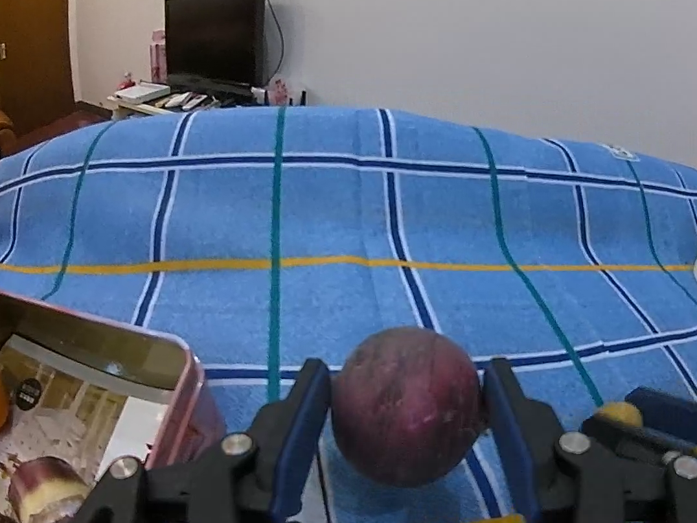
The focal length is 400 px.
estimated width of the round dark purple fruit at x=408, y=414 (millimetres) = 44
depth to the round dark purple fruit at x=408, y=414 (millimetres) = 99
